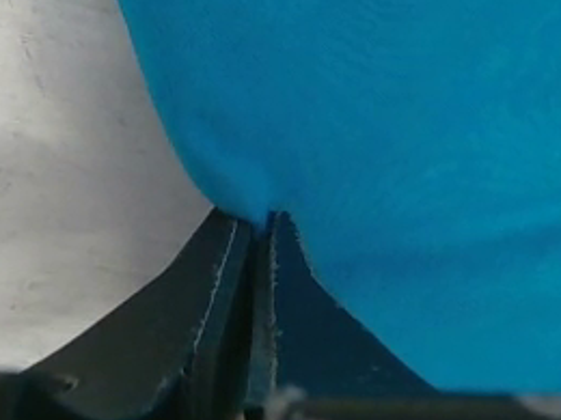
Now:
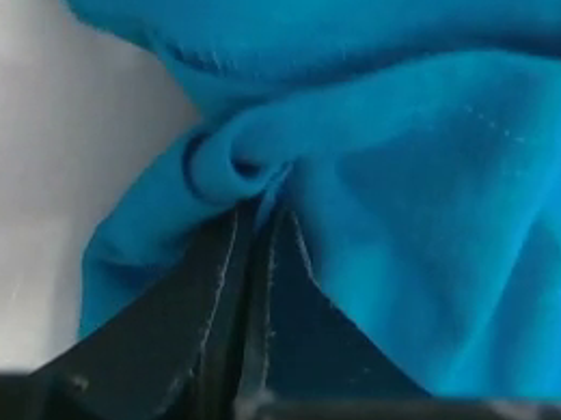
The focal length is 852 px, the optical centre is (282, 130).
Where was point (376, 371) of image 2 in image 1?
on the gripper
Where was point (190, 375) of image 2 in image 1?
on the gripper
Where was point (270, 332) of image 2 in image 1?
on the gripper
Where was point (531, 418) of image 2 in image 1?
on the gripper
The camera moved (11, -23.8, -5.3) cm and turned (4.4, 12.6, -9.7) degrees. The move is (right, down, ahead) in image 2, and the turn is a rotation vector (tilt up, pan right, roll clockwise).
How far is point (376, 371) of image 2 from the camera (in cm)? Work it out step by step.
In image 1: it moves with the camera, so can't triangulate
Depth ≈ 7.9 cm
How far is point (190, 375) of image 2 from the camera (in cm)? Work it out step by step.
In image 1: it moves with the camera, so can't triangulate
Depth ≈ 7.6 cm
